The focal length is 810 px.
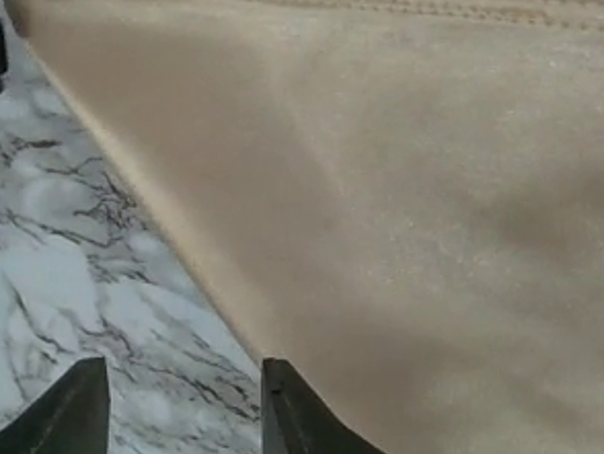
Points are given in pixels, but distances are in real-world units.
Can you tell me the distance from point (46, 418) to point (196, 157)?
0.309ft

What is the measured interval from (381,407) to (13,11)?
12.7 cm

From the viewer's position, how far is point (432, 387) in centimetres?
18.5

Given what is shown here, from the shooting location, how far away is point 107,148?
191 mm

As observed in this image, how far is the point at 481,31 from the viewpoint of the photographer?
165 mm

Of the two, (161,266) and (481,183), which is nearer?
(481,183)

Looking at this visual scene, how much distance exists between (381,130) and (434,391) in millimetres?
60

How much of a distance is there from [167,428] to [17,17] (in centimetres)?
12.8

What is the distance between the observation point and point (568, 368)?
0.17 metres

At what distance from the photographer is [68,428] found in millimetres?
107

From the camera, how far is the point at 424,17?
0.17 meters

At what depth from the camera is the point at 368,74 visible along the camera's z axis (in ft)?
0.58

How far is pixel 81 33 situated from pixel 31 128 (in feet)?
0.20

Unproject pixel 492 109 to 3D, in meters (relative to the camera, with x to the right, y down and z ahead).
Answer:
(0.037, -0.023, 0.168)

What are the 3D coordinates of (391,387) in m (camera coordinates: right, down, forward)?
(0.020, 0.037, 0.187)

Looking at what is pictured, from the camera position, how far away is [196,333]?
0.23 m

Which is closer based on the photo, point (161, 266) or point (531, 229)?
point (531, 229)

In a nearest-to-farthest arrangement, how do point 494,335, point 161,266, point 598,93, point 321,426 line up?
point 321,426 < point 598,93 < point 494,335 < point 161,266

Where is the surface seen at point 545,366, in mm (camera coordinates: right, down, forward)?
(51, 30, 175)

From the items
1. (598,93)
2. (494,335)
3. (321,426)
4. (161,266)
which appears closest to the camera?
(321,426)

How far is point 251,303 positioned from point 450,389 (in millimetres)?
49

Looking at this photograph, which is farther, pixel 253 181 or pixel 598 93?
pixel 253 181

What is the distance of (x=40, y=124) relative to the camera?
0.781 ft
